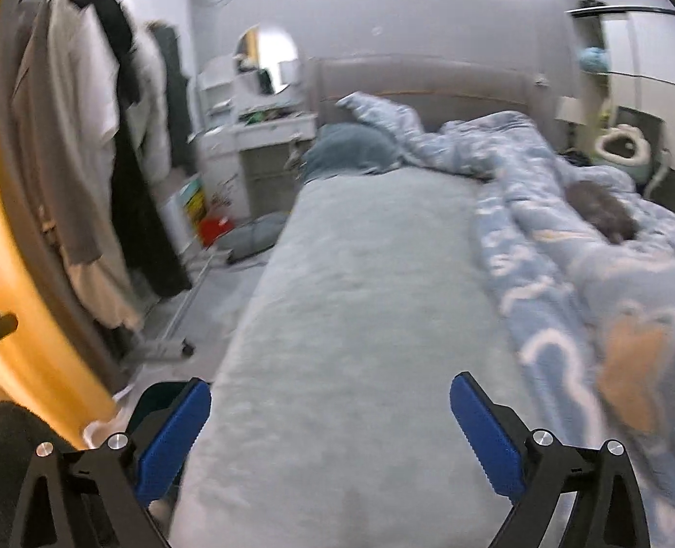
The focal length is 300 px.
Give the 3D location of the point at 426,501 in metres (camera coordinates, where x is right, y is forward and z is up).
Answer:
(0.073, 0.179, -0.179)

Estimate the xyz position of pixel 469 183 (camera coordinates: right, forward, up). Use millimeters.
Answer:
(448, 915, 310)

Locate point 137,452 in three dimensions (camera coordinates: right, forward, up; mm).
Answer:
(-55, 57, -48)

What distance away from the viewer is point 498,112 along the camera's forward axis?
1.573 m

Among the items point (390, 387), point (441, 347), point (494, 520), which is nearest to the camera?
point (494, 520)

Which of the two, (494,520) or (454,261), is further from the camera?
(454,261)

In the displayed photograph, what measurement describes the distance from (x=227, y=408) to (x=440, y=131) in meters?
1.833

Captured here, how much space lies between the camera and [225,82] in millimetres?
1615

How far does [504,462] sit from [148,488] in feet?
0.330

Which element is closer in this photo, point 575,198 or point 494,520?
point 494,520

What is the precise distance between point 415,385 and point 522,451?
9.31 inches

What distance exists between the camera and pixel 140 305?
733 millimetres

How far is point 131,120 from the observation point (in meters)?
0.797

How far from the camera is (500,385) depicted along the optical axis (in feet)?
0.873

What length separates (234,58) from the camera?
1.540m

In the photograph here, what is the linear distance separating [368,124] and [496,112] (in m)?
1.014

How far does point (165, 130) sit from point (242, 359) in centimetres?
107.7

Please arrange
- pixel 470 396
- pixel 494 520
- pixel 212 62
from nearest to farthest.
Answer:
1. pixel 470 396
2. pixel 494 520
3. pixel 212 62

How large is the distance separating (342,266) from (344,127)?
1053 millimetres

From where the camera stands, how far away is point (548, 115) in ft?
5.367

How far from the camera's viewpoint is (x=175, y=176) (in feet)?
3.741

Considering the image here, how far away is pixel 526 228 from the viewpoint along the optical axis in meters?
0.466

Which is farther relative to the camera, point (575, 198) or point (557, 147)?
point (557, 147)
